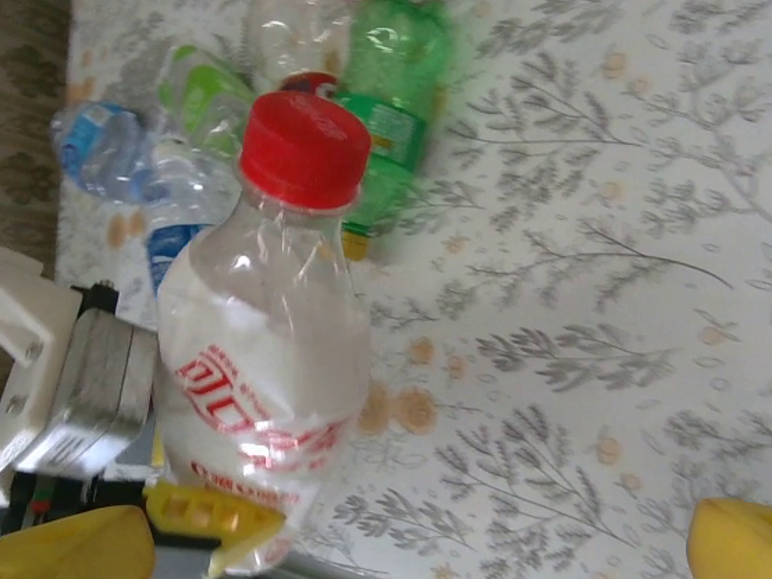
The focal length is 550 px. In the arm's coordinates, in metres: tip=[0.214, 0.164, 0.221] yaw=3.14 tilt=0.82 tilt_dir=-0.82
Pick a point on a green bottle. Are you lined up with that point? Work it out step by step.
Green bottle: at (402, 45)
Spot straight below the gripper: (672, 436)
Gap right in the picture: about -0.116 m
Gap up in the picture: about 0.221 m
Picture right, in the arm's axes = (cos(yaw), sin(yaw)) = (cos(3.14), sin(3.14)) = (-1.000, 0.002)
Picture up, in the arm's axes = (-sin(yaw), cos(yaw)) = (-0.002, -1.000)
Move = gap right * picture right + gap up * picture up = -0.116 * (-1.000, 0.002) + 0.221 * (-0.002, -1.000) = (0.116, -0.221) m
New position = tip + move = (0.214, 0.164) + (0.116, -0.221) = (0.330, -0.057) m
Distance to move = sqrt(0.116^2 + (-0.221)^2) = 0.250 m
Lined up (within 0.02 m)? 0.250 >= 0.02, so no
